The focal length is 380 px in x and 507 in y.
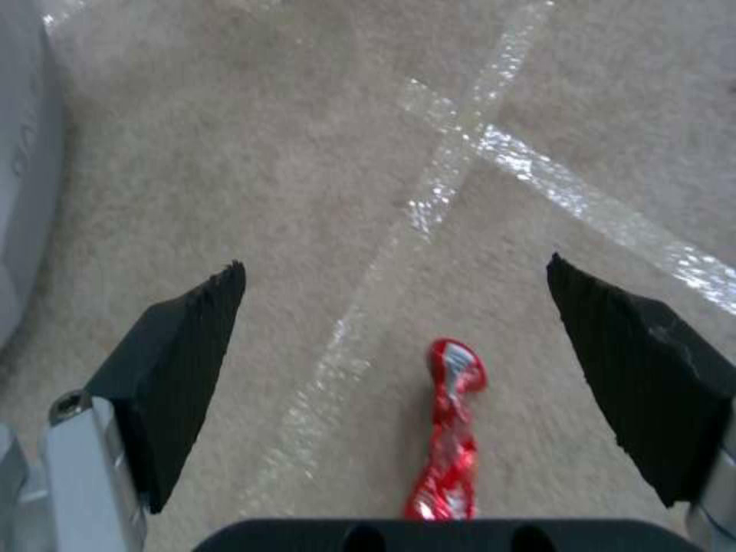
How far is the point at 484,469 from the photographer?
0.313m

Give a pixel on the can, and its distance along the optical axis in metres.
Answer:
(448,437), 0.283 metres

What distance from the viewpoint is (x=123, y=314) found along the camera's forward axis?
1.183 ft

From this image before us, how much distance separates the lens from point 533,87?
0.472 metres

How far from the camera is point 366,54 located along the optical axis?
1.616 feet

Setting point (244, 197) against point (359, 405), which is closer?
point (359, 405)

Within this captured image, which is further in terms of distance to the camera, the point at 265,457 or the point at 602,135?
the point at 602,135

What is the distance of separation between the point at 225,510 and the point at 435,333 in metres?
0.210

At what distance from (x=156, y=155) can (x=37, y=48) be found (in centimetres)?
12.1

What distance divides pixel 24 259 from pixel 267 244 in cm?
21.3

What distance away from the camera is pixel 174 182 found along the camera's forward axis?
16.36 inches

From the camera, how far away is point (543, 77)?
0.477 m

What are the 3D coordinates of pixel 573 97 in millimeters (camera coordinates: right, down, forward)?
(251, -167, 465)

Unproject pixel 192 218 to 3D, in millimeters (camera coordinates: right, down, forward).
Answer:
(-189, -46, 398)

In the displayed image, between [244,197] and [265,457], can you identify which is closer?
[265,457]

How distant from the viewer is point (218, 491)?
302 mm

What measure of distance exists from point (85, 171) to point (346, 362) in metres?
0.347

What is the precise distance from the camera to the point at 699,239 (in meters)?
0.390
